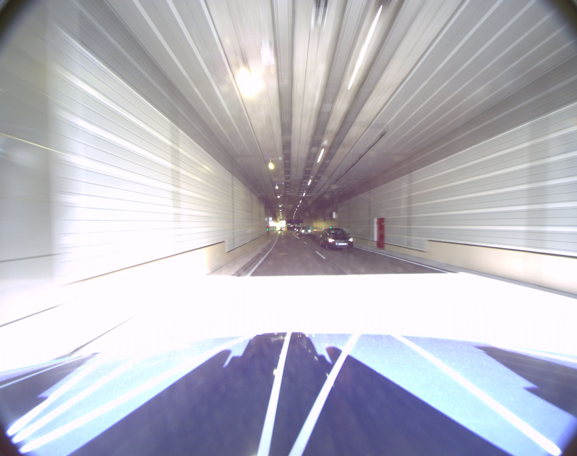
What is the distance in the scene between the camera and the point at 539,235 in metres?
4.57

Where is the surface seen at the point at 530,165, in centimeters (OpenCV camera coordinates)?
(568, -152, 478)

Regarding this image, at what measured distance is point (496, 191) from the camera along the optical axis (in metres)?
5.56

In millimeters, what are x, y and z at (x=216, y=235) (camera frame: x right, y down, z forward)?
(-2731, 187, 7598)

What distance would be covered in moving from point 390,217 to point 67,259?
40.8ft

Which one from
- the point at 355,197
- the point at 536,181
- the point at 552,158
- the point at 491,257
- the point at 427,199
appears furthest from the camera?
the point at 355,197

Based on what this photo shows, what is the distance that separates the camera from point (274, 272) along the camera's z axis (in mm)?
7652

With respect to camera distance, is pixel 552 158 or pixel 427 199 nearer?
pixel 552 158

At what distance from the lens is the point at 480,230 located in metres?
6.05

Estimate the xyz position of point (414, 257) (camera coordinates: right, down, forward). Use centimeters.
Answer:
(576, 126, 937)

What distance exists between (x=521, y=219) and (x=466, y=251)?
1.86 meters

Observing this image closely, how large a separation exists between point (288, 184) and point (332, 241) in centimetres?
555

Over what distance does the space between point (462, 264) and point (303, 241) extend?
1733cm

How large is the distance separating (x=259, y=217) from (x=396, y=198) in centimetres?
1192

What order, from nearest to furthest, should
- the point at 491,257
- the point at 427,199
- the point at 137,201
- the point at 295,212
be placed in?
the point at 137,201 < the point at 491,257 < the point at 427,199 < the point at 295,212

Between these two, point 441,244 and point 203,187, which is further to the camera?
point 441,244

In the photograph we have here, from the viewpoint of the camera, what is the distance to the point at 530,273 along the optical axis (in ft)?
15.7

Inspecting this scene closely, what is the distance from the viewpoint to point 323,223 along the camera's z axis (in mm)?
34792

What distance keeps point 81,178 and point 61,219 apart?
0.61 metres

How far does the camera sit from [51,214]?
232 cm

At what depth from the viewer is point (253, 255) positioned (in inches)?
487

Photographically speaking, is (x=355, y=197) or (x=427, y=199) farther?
(x=355, y=197)

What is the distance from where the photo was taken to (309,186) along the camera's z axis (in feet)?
54.7
